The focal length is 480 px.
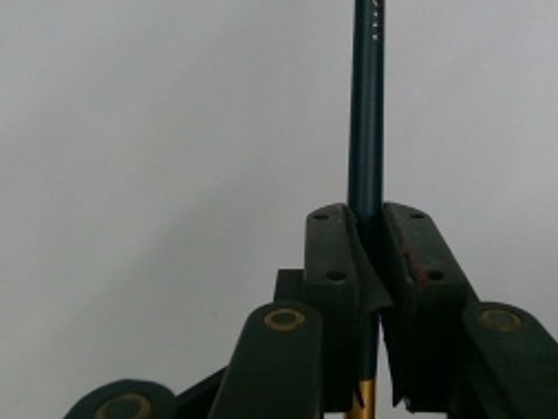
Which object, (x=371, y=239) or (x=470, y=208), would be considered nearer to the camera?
(x=371, y=239)

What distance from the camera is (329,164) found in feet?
0.606

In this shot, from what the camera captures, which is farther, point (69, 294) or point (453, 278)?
point (69, 294)

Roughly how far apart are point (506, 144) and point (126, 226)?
151mm

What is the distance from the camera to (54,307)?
197 mm

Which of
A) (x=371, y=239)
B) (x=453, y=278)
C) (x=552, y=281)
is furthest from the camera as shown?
(x=552, y=281)

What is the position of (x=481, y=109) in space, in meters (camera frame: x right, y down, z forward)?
(0.078, -0.039, 0.179)

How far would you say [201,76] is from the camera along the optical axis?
188 mm

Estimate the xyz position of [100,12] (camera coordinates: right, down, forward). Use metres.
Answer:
(-0.068, -0.076, 0.191)

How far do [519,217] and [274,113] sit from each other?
0.338ft

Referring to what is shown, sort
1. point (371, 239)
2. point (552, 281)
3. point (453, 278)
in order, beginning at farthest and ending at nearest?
1. point (552, 281)
2. point (371, 239)
3. point (453, 278)

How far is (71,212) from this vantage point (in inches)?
7.67

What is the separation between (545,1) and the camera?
17.5 cm

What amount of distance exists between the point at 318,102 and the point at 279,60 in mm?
22

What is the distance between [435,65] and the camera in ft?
0.589

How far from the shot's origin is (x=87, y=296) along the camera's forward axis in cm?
19.5

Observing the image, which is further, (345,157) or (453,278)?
(345,157)

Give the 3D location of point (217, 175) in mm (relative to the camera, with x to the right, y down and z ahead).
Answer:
(-23, -13, 189)

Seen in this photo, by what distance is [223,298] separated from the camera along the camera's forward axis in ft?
0.625

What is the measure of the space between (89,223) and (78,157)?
0.026m

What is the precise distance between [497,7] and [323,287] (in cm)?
16.1

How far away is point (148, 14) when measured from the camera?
18.9 cm

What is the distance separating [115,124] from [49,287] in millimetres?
70
